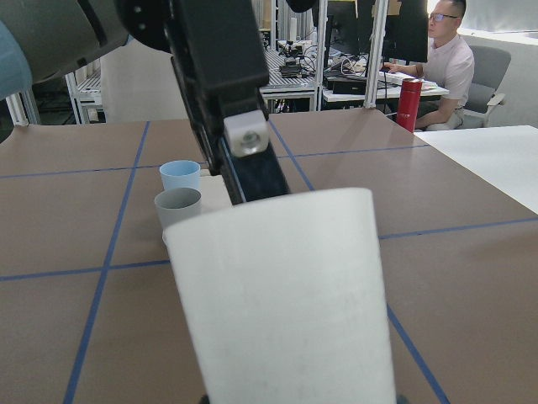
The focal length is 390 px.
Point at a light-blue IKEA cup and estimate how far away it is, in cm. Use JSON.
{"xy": [180, 172], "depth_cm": 77.9}
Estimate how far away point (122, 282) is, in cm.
58.9
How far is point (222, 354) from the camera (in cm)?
12.6
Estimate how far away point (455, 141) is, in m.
1.406
